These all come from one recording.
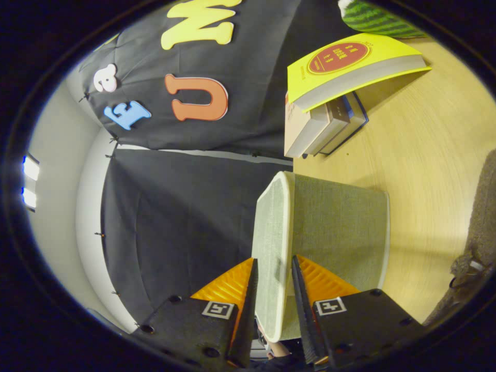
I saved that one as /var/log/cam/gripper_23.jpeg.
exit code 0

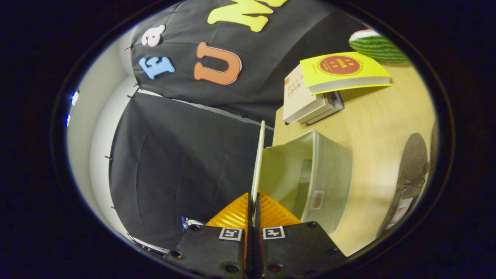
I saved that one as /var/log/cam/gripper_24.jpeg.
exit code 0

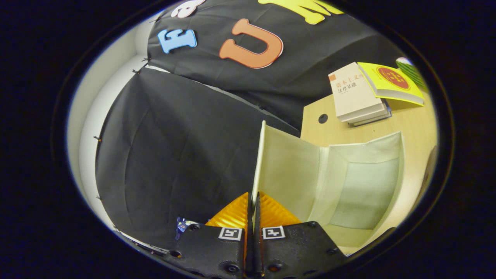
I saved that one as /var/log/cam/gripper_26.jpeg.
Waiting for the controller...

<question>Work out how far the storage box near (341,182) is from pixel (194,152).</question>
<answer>81.1 cm.</answer>
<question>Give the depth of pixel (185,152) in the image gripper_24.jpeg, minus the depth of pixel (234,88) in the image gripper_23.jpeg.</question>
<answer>34.1 cm.</answer>
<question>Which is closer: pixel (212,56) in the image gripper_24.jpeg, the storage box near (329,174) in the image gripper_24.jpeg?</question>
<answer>The storage box near (329,174) in the image gripper_24.jpeg.</answer>
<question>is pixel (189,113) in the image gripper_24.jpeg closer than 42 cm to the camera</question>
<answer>Nope.</answer>
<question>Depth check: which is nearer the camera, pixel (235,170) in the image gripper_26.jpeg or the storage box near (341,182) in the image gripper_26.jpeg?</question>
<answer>The storage box near (341,182) in the image gripper_26.jpeg.</answer>
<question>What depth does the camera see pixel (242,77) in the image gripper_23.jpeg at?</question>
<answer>47.9 cm.</answer>
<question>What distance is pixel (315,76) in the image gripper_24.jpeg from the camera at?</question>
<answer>26.3 cm.</answer>
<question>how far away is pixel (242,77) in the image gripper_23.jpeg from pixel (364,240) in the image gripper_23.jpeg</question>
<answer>64.6 cm.</answer>
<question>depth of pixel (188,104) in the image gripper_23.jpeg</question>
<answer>67.6 cm.</answer>
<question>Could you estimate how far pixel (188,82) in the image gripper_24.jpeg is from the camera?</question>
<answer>74.2 cm.</answer>
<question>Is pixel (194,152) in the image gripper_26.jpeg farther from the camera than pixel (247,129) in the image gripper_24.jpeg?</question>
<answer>Nope.</answer>
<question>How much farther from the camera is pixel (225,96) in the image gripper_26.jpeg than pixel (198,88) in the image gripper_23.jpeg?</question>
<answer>26.4 cm.</answer>
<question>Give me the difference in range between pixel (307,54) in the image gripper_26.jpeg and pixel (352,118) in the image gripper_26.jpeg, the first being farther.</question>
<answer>9.7 cm.</answer>
